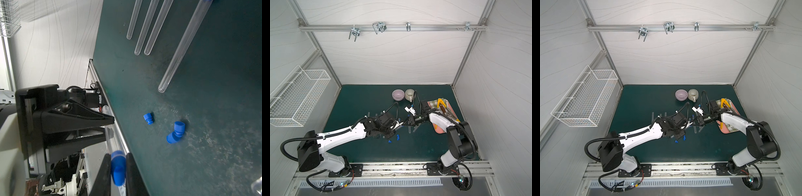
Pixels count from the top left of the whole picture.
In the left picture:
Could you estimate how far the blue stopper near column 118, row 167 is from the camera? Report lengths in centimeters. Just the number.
8.0

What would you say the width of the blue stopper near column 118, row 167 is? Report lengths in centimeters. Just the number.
1.0

